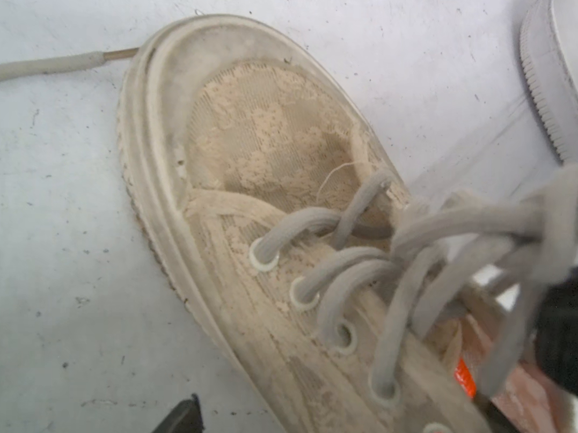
[request] Does the end effector need a leftward or rightward shift to align with the tan shoe at pixel (268, 155)?
[reply] left
[request] How much farther forward along the tool axis is the tan shoe at pixel (268, 155) than the fingertips in inches?
[reply] 2.5 in
[request] In the wrist camera, up or down from the end effector centerline, how far is the tan shoe at pixel (268, 155) in inches?
[reply] 1.8 in up
